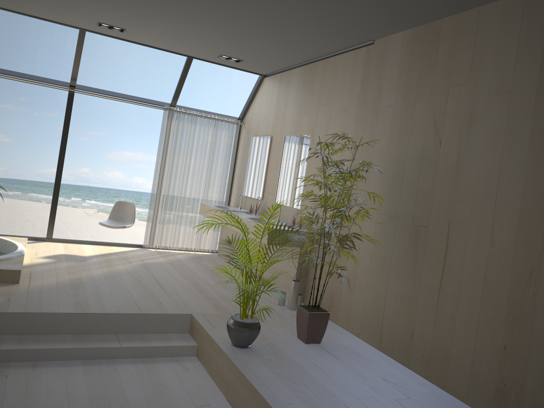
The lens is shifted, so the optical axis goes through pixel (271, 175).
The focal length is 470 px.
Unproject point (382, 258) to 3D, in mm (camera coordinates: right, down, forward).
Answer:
(947, 711, 4020)

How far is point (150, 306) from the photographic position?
13.7ft

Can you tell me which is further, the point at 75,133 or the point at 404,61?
the point at 75,133

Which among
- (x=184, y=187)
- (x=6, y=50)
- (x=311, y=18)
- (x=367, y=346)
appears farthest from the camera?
(x=6, y=50)

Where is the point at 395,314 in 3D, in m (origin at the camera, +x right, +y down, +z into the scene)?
(1.00, 1.12, 3.79)

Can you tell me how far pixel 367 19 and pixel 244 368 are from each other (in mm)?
2962

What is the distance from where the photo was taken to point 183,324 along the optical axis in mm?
4098

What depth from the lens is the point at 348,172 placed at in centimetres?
377

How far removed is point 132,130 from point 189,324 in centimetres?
1339

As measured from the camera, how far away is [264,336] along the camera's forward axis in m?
3.84

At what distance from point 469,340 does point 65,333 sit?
3.00 meters

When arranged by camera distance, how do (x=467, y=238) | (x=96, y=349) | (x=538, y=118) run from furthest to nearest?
(x=96, y=349) → (x=467, y=238) → (x=538, y=118)

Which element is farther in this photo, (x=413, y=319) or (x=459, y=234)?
(x=413, y=319)

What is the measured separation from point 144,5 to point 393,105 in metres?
2.55

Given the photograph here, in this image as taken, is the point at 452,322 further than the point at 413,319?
No

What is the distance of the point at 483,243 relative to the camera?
3145 mm

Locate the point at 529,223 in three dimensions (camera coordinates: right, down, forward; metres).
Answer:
(1.57, 0.29, 2.87)

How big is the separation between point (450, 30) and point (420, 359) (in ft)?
8.30

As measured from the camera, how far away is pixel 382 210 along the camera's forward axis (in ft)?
13.5

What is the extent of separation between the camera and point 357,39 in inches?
181

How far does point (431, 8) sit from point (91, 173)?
14.6 metres

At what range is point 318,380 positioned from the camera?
10.3ft

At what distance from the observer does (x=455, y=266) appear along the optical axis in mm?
3327
